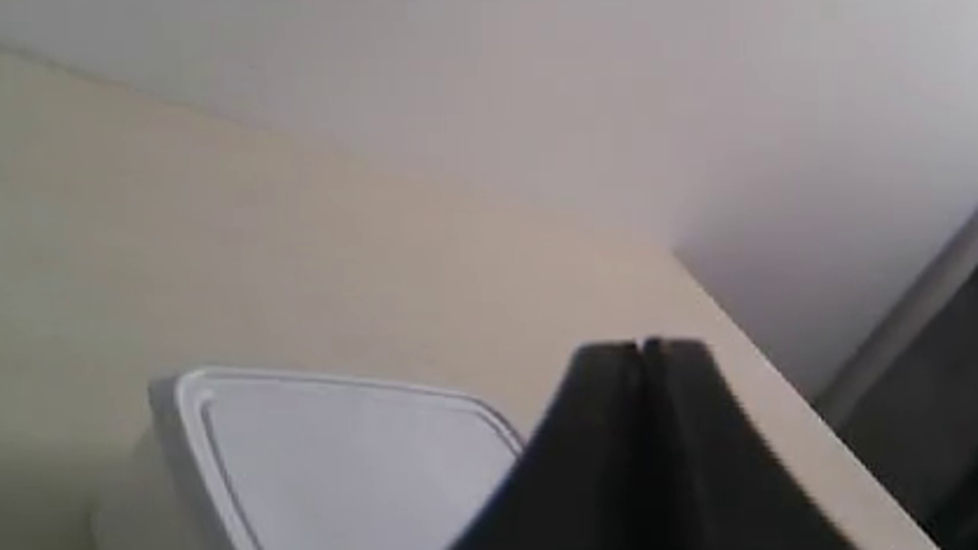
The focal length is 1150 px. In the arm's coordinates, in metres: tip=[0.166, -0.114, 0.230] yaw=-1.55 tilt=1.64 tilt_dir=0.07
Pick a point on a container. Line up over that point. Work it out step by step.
Container: pixel (326, 487)
Where the gripper would land: below the picture
Gap right in the picture ≈ 0.022 m
Gap up in the picture ≈ 0.249 m
Picture right, in the arm's axes = (cos(yaw), sin(yaw)) = (cos(-1.55), sin(-1.55)) = (0.021, -1.000)
Picture up, in the arm's axes = (-sin(yaw), cos(yaw)) = (1.000, 0.021)
Move = gap right × picture right + gap up × picture up = 0.022 × (0.021, -1.000) + 0.249 × (1.000, 0.021) = (0.249, -0.017) m
Goal = tip + move = (0.166, -0.114) + (0.249, -0.017) = (0.415, -0.131) m
Distance to move = √(0.249² + (-0.017)²) = 0.250 m
Lined up before the move (within 0.02 m)? 0.250 ≥ 0.02, so no
